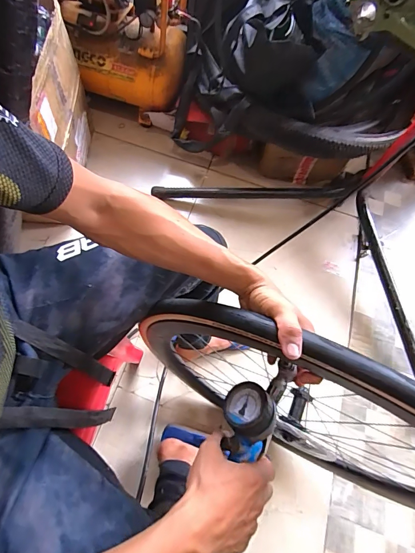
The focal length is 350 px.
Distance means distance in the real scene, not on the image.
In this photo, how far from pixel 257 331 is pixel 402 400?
0.160 m

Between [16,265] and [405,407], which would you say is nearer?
[405,407]

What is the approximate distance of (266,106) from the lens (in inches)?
40.88

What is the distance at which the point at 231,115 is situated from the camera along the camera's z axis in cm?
103.1

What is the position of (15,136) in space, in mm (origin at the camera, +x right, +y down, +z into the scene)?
(-168, -123, 274)

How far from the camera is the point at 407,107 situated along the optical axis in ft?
3.514

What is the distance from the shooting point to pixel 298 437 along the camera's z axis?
675 mm

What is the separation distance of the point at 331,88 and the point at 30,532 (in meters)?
1.163

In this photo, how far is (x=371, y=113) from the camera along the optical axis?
1111 millimetres

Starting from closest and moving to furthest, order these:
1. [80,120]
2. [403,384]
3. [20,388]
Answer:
1. [403,384]
2. [20,388]
3. [80,120]

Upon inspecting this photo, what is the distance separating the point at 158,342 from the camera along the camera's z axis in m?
0.735

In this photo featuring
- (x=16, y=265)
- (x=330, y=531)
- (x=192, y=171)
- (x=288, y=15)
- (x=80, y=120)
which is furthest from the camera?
(x=192, y=171)

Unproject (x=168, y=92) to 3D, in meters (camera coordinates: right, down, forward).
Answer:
(-0.133, -0.636, 1.090)

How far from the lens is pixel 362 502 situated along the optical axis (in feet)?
3.236

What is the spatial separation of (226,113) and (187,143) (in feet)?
0.660

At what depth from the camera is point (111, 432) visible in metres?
0.944

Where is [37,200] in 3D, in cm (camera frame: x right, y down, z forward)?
(-16.3, -7.4, 31.1)

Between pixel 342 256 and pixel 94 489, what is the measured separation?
3.373 ft

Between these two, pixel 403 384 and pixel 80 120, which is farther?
pixel 80 120

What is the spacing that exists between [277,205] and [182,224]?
0.892 meters

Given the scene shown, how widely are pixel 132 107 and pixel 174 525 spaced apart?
129.0cm

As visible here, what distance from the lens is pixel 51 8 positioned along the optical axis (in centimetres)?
82.5

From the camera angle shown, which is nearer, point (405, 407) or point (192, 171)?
point (405, 407)
